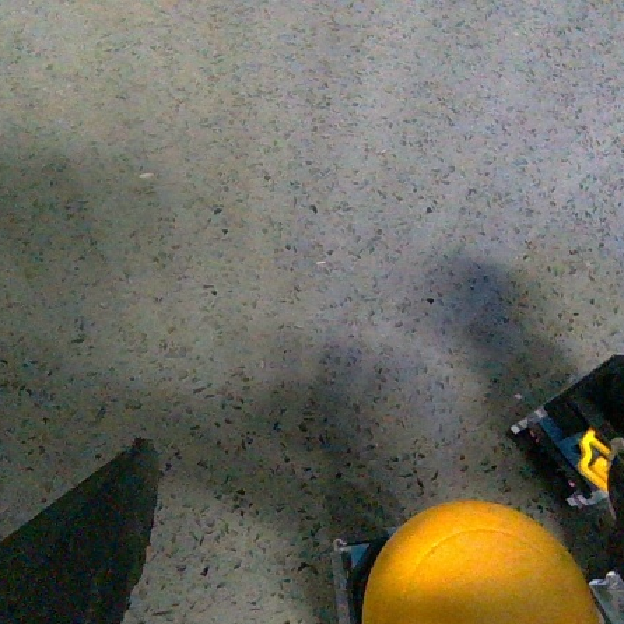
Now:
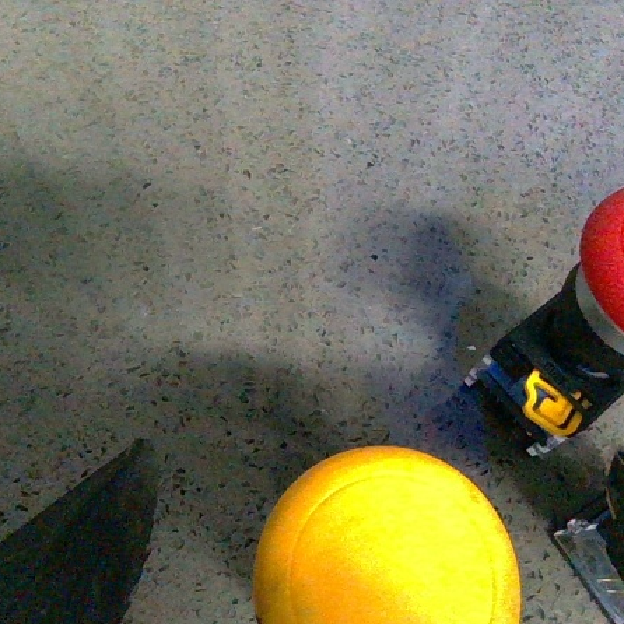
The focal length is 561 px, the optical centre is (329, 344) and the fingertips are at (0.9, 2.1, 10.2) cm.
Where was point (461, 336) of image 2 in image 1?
[508, 384]
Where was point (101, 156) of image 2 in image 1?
[175, 177]
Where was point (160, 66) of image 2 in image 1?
[234, 96]
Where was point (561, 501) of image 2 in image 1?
[598, 551]
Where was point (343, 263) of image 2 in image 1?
[401, 304]
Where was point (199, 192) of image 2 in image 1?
[267, 223]
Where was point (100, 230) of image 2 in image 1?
[170, 249]
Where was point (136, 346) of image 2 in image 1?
[202, 367]
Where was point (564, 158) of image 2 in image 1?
[611, 220]
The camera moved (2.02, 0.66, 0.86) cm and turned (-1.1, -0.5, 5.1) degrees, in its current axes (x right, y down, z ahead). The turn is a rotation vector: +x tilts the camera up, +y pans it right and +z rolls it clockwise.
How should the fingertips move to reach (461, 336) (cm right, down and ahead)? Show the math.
In image 1: (508, 384)
Lens distortion: small
Without the rotation = (508, 384) rotated by (1.1, 0.5, -5.1) degrees = (516, 357)
Parallax in x = 516 - 461 = 55 px
Pixels from centre = 516 - 329 = 187 px
Depth = (focal length * move right - pixels from centre * move ahead) / parallax = (561 * 2.02 - 187 * 0.86) / 55 = (1133.22 - 160.82) / 55 = 972.4 / 55 = 17.7 cm
Right of the camera = (x - centre x) * depth / focal length = (461 - 329) * 17.7 / 561 = 4.2 cm
Down from the camera = (y - centre y) * depth / focal length = (336 - 344) * 17.7 / 561 = -0.3 cm
Offset = (right, down, depth) - fingertips = (4.2, -0.3, 17.7) - (0.9, 2.1, 10.2) = (3.3, -2.4, 7.5) cm
Is that point where the fingertips would close? no
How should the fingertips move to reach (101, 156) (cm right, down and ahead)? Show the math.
In image 1: (175, 177)
Lens distortion: small
Without the rotation = (175, 177) rotated by (1.1, 0.5, -5.1) degrees = (165, 180)
Parallax in x = 165 - 101 = 64 px
Pixels from centre = 165 - 329 = -164 px
Depth = (focal length * move right - pixels from centre * move ahead) / parallax = (561 * 2.02 - (-164) * 0.86) / 64 = (1133.22 - (-141.04)) / 64 = 1274.26 / 64 = 19.9 cm
Right of the camera = (x - centre x) * depth / focal length = (101 - 329) * 19.9 / 561 = -8.1 cm
Down from the camera = (y - centre y) * depth / focal length = (156 - 344) * 19.9 / 561 = -6.7 cm
Offset = (right, down, depth) - fingertips = (-8.1, -6.7, 19.9) - (0.9, 2.1, 10.2) = (-9.0, -8.8, 9.7) cm
Is that point where the fingertips would close? no
